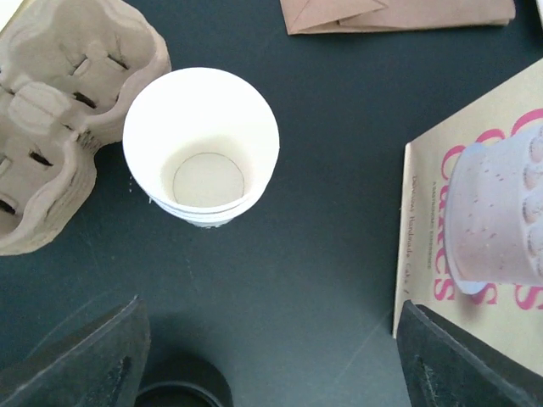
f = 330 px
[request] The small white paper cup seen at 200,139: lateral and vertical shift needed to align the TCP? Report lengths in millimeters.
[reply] left 61 millimeters / up 4 millimeters
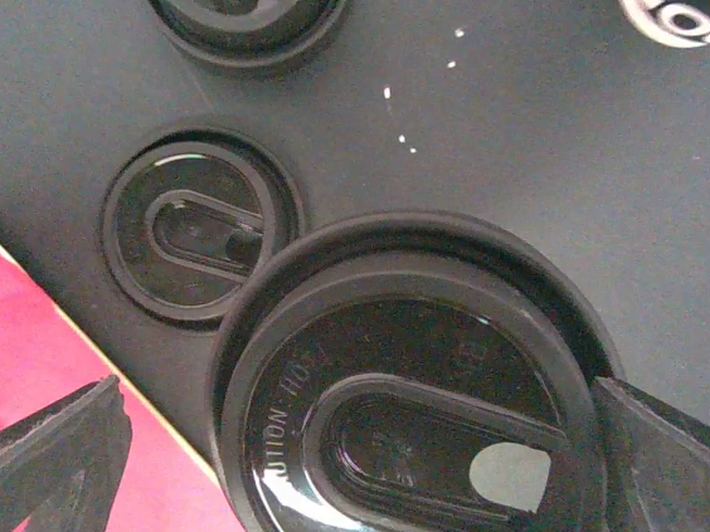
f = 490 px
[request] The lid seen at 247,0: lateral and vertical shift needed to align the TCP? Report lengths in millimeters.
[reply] left 40 millimeters / up 71 millimeters
